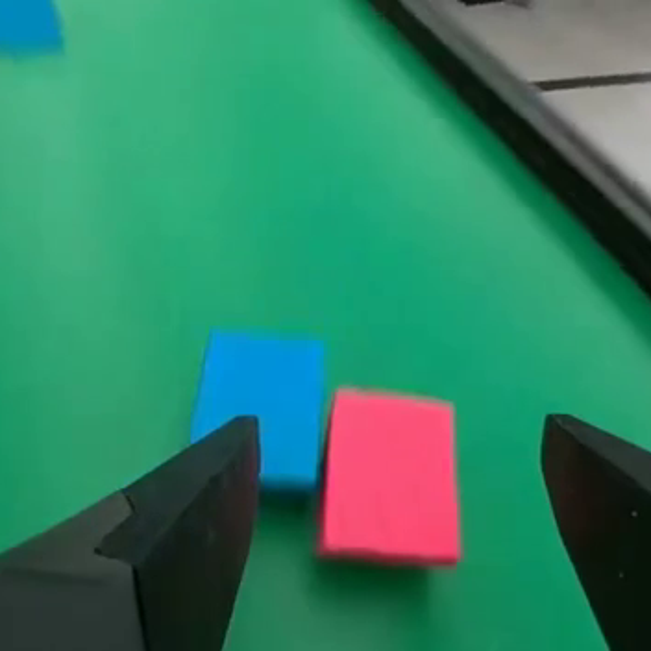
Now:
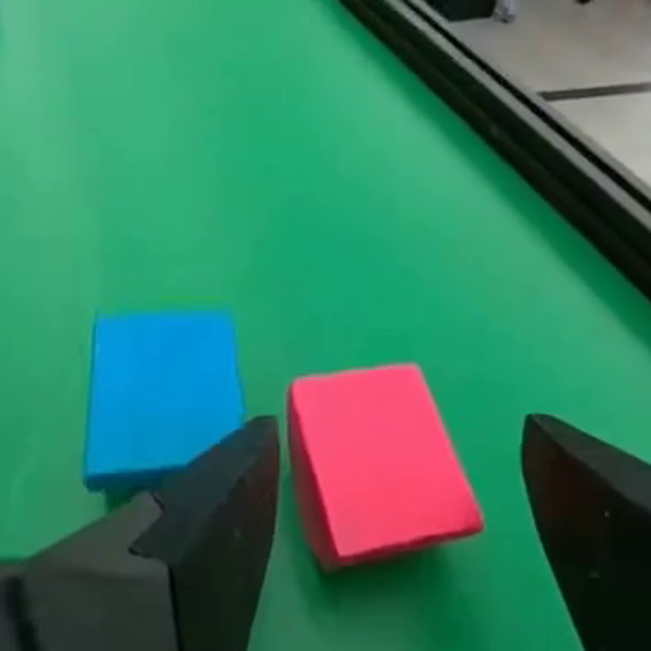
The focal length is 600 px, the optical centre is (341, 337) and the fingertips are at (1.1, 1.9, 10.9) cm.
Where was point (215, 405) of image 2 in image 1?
[301, 421]
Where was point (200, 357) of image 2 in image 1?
[290, 378]
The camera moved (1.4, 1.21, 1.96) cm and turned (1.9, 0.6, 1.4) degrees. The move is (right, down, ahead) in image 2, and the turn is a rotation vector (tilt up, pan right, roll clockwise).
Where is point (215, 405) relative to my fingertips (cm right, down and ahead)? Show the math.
Same point in image 1: (301, 421)
Lens distortion: small
Without the rotation = (301, 421) rotated by (-1.9, -0.6, -1.4) degrees = (297, 442)
Parallax in x = 297 − 215 = 82 px
Pixels from centre = 297 − 341 = -44 px
Depth = (focal length × move right − pixels from centre × move ahead) / parallax = (600 × 1.4 − (-44) × 1.96) / 82 = (840 − (-86.24)) / 82 = 926.24 / 82 = 11.3 cm
Right of the camera = (x − centre x) × depth / focal length = (215 − 341) × 11.3 / 600 = -2.4 cm
Down from the camera = (y − centre y) × depth / focal length = (405 − 337) × 11.3 / 600 = 1.3 cm
From the fingertips = (right, down, depth) − fingertips = (-2.4, 1.3, 11.3) − (1.1, 1.9, 10.9) = (-3.5, -0.6, 0.4) cm
Between the fingers? maybe
